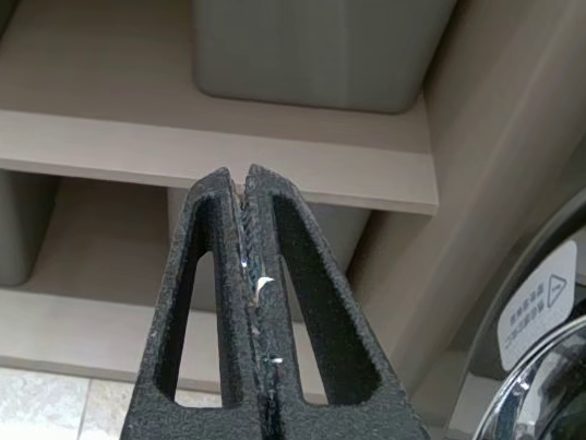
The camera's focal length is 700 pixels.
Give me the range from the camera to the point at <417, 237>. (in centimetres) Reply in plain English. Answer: The point at <417, 237> appears at a camera distance of 76 cm.
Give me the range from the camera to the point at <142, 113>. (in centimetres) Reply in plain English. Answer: The point at <142, 113> appears at a camera distance of 71 cm.
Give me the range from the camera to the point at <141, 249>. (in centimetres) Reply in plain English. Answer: The point at <141, 249> appears at a camera distance of 109 cm.
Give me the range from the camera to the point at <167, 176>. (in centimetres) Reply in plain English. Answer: The point at <167, 176> appears at a camera distance of 67 cm.
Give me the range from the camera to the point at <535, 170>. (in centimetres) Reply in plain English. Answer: The point at <535, 170> appears at a camera distance of 58 cm.
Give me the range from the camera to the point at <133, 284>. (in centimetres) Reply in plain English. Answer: The point at <133, 284> appears at a camera distance of 105 cm.
